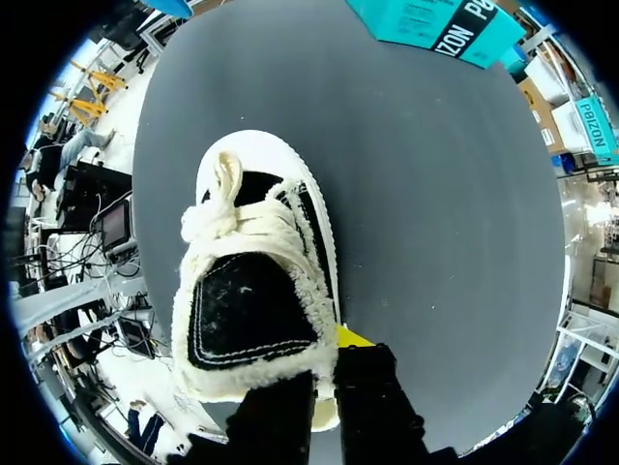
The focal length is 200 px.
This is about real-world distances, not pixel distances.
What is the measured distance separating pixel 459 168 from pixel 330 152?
14.2 cm

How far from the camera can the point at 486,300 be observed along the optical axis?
0.591 ft

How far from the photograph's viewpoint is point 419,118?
0.551 ft

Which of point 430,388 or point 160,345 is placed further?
point 160,345

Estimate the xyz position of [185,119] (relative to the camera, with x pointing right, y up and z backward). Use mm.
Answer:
(-160, 147, -161)

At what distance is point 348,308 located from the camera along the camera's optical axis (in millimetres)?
176

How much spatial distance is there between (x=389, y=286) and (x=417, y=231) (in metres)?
0.057

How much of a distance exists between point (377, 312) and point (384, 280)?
0.031 meters

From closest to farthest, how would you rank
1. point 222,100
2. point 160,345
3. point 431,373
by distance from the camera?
point 222,100
point 431,373
point 160,345

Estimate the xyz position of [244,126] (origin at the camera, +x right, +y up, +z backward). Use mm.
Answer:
(-77, 118, -165)

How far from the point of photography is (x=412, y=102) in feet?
0.546

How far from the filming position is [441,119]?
16.8cm

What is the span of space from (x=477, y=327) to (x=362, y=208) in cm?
20.5

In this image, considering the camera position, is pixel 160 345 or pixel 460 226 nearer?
pixel 460 226

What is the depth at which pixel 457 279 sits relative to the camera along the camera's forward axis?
17.7cm

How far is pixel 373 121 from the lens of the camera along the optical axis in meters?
0.167

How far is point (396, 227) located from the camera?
6.82 inches

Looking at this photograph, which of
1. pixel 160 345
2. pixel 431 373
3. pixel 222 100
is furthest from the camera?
pixel 160 345

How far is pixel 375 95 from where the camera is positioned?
16.6cm

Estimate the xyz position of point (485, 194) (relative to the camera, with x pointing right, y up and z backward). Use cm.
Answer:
(18.7, 6.0, -17.4)

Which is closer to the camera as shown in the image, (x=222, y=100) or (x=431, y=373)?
(x=222, y=100)

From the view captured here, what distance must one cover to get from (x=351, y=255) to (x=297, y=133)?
4.81 inches

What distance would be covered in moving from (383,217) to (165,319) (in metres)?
0.260
